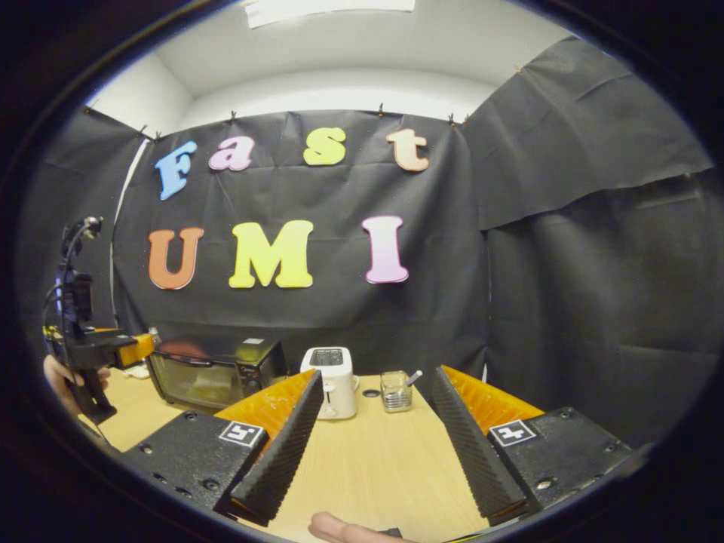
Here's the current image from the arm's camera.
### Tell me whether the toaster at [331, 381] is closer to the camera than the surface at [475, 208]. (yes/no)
yes

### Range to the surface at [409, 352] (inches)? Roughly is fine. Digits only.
37

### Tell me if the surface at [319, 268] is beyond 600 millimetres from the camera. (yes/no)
yes

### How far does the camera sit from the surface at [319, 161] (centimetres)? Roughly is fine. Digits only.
96

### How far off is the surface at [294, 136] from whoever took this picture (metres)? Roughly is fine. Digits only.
0.96

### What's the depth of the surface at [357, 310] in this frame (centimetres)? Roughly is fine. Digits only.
92

